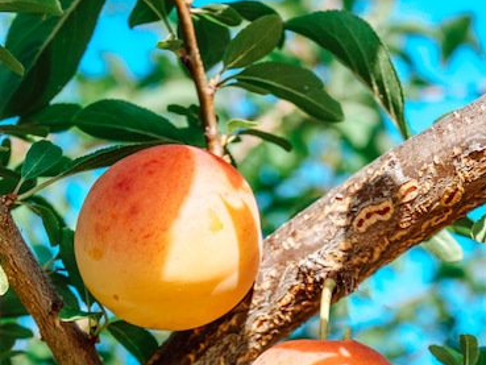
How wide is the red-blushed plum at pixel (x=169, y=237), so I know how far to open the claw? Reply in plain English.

Just about 0.047 m.

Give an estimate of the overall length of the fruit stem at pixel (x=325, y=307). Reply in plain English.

0.016 m, roughly.

